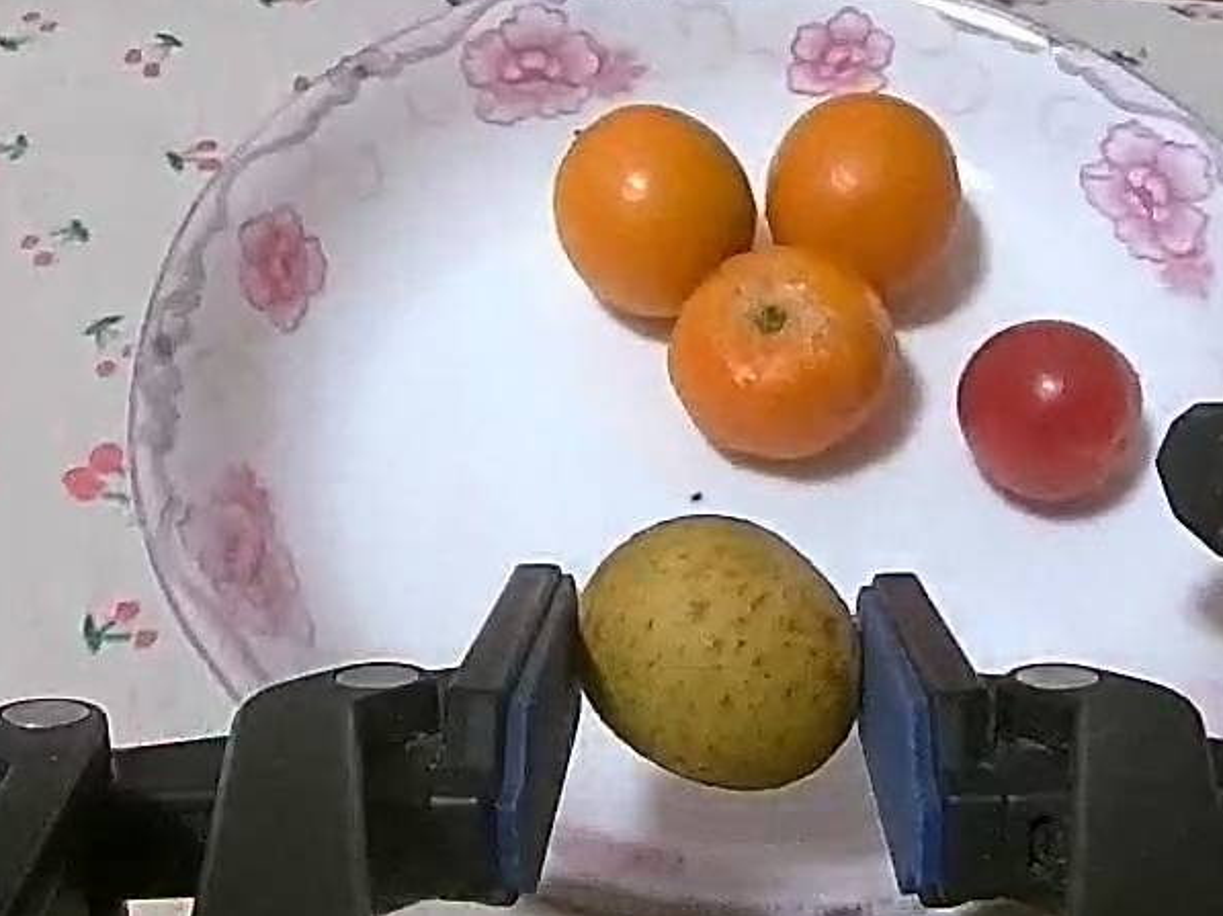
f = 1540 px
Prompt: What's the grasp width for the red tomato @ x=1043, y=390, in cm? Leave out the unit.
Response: 2.8

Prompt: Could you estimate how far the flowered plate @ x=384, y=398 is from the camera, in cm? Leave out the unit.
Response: 23.9

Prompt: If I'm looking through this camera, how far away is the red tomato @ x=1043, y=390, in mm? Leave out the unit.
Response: 223

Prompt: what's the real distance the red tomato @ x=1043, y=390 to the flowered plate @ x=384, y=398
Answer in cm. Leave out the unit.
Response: 10.3

